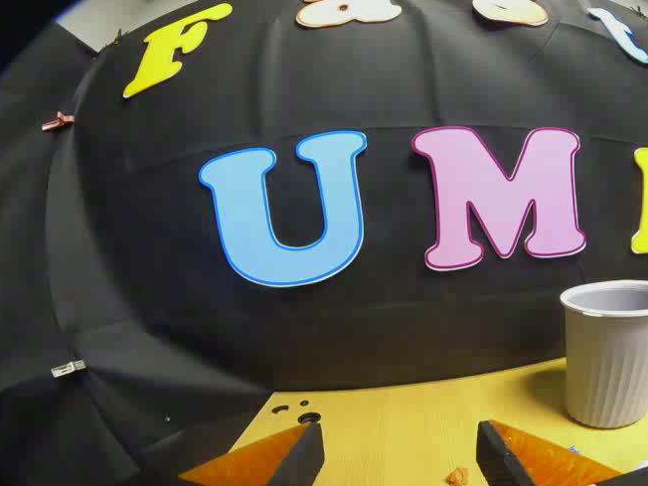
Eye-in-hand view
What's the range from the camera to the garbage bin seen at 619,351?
27.2cm
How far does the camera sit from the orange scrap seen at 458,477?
30.7cm
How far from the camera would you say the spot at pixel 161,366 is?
62.2cm
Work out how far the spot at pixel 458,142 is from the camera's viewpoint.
50.7cm
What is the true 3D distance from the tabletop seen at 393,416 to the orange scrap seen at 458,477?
23.8cm
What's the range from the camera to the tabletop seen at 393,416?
53.9cm
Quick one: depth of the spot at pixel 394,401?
60.5cm
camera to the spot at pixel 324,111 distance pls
53.5cm
